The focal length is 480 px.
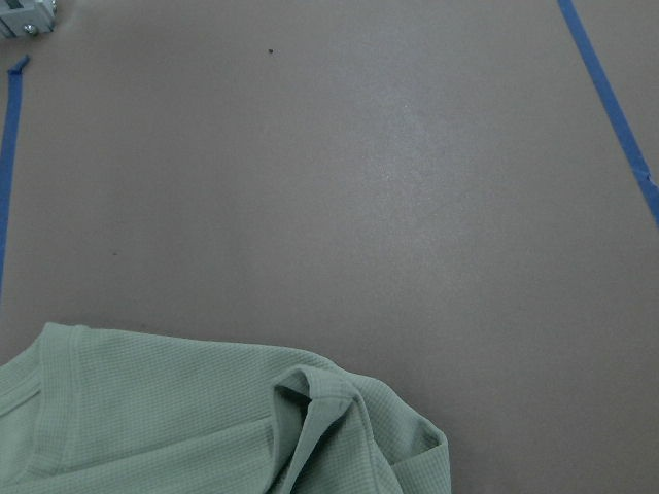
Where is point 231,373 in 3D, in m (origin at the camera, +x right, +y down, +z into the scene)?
(-0.054, 0.070, 0.259)

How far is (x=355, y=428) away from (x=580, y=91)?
0.26 meters

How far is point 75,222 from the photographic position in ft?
0.98

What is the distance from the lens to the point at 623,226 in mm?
278

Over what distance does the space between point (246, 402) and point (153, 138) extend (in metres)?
0.18

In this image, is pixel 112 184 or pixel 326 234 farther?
pixel 112 184

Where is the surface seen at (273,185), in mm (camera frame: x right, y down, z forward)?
(-36, -38, 300)

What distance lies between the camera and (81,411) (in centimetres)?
25.5

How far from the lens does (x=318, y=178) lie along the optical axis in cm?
30.1

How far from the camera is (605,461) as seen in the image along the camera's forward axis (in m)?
0.23

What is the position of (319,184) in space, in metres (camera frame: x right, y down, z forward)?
(-0.007, -0.038, 0.299)

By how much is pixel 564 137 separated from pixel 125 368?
0.978ft

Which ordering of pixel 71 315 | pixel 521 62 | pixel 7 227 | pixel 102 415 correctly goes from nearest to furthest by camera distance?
1. pixel 102 415
2. pixel 71 315
3. pixel 7 227
4. pixel 521 62

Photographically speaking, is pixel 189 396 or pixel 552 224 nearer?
pixel 189 396

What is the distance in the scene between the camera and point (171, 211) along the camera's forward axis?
29.8cm

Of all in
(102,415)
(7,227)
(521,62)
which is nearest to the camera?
(102,415)

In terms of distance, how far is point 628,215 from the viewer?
28.1 cm

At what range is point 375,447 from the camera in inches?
8.98

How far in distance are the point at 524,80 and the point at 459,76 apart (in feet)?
0.14

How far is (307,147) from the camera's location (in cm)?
31.0

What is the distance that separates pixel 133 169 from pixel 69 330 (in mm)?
108

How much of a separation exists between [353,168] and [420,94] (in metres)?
0.07

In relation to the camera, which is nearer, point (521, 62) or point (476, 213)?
point (476, 213)
